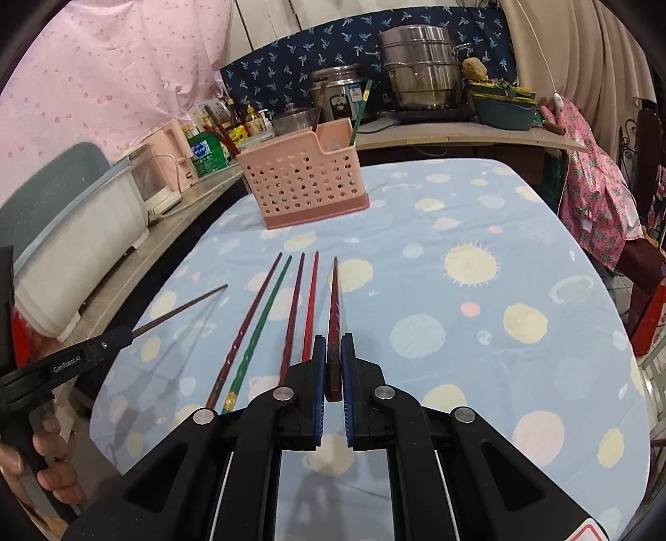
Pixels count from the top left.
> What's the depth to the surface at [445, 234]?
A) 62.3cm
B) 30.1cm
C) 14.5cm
B
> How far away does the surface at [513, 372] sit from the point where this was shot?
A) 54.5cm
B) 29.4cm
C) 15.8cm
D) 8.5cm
C
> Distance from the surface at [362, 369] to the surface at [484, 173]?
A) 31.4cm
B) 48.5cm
B
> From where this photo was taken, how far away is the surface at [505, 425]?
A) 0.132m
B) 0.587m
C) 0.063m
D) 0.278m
A
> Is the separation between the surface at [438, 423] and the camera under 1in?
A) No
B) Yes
A
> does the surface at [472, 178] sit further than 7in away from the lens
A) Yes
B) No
A
